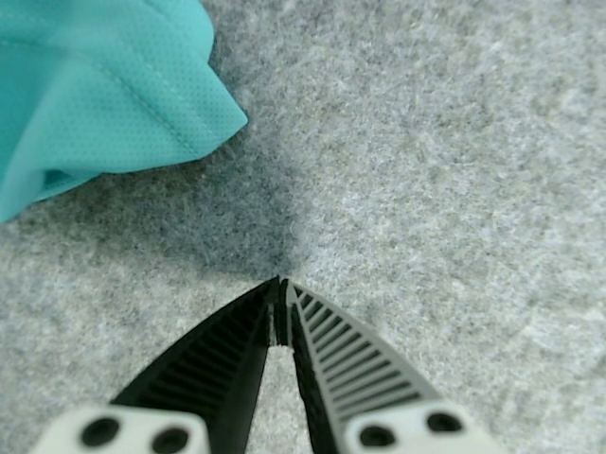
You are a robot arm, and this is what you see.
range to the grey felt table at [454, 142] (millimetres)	123
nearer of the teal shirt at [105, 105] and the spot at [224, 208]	teal shirt at [105, 105]
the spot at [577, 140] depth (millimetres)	125
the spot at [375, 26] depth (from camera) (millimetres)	115
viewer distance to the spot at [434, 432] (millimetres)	73
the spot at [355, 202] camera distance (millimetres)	126
